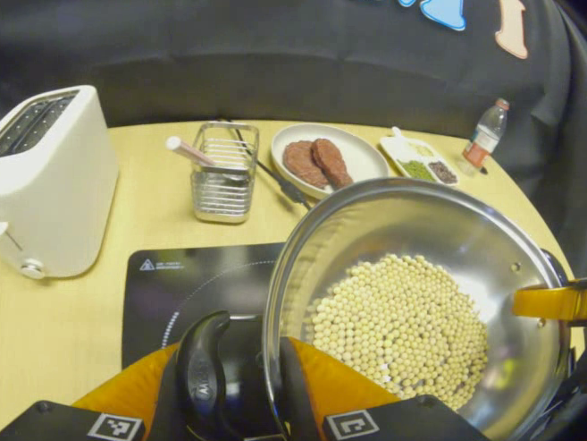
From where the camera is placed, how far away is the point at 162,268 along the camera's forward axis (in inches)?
10.00

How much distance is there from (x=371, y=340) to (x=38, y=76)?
658 mm

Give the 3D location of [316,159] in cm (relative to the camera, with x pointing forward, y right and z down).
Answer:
(47.2, 4.2, -11.5)

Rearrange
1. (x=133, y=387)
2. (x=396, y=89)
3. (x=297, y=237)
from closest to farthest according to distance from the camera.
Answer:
(x=133, y=387) → (x=297, y=237) → (x=396, y=89)

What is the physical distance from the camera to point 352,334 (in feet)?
0.636

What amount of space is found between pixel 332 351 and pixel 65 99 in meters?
0.419

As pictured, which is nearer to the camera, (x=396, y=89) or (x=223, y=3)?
(x=223, y=3)

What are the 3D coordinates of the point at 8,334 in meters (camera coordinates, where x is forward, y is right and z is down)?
(0.176, -0.313, 0.157)

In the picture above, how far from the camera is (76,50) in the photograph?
0.297 meters

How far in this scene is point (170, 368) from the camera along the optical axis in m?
0.100

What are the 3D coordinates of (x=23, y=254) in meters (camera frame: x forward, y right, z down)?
(0.186, -0.261, 0.041)

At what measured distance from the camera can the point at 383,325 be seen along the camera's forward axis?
20.4 cm

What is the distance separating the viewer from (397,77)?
0.540 m

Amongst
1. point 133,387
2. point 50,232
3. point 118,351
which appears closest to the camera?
point 133,387

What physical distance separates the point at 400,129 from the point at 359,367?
2.182 feet

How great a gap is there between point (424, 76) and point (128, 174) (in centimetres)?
68.0

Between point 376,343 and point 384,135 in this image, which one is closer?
point 376,343

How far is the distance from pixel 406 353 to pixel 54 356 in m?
0.339

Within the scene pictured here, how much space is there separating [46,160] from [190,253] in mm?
174

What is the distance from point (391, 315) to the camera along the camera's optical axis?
212 mm

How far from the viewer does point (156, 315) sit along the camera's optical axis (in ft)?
0.725

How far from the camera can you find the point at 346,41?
45.2 cm

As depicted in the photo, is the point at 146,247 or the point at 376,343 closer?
the point at 376,343
